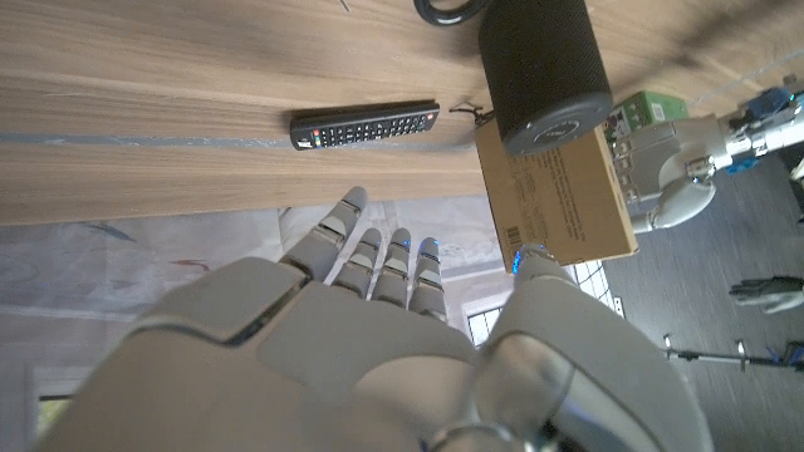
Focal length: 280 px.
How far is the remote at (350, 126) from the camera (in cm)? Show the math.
Physical size ≈ 17.0 cm
Endpoints: (289, 131), (437, 119)
Apparent size = sqrt((437 - 289)^2 + (131 - 119)^2) = 148 px
Distance from the camera = focal length * physical size / apparent size = 280 * 17.0 / 148 = 32.2 cm
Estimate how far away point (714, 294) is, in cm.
155.9
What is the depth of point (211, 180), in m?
0.40
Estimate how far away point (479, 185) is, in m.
0.74
